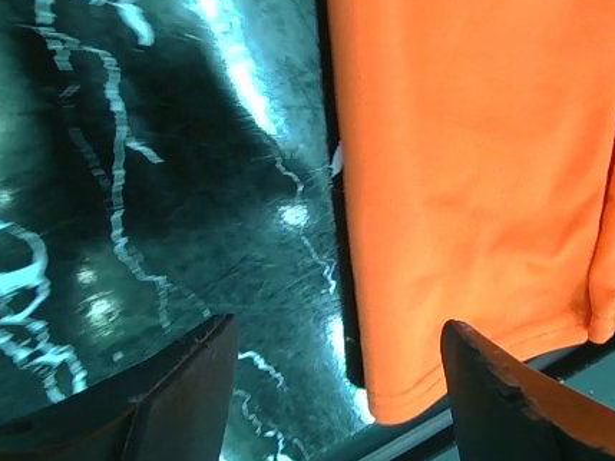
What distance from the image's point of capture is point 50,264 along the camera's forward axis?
0.541 ft

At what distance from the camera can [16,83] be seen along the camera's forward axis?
5.68 inches

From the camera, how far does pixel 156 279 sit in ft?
0.584

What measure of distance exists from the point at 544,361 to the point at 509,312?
2.60 inches

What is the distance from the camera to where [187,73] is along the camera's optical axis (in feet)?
0.514

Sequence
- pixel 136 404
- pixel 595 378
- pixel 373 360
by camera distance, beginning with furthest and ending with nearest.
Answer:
pixel 595 378 > pixel 373 360 > pixel 136 404

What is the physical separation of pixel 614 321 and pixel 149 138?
0.674 ft

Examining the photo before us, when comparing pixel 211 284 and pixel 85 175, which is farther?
pixel 211 284

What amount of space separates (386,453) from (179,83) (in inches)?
7.48

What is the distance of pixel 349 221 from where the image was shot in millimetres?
188

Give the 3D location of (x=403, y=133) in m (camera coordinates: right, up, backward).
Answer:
(0.031, 0.031, -0.180)

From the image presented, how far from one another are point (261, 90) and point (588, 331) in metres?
0.177

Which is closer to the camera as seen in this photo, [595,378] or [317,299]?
[317,299]

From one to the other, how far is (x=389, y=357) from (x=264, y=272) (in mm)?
58

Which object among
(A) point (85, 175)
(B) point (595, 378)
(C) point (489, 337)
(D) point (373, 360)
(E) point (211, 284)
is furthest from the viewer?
(B) point (595, 378)

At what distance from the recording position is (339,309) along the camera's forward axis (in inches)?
8.16

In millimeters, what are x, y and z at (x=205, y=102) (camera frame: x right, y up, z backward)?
(-28, 36, -161)

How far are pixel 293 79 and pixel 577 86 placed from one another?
105mm

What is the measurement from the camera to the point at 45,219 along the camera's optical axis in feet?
0.523

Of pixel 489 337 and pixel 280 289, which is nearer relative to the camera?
pixel 280 289

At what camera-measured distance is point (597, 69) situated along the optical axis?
19.5 centimetres

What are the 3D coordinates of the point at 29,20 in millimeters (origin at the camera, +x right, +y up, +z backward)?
(-66, 50, -140)

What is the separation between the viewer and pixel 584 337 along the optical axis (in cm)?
24.0
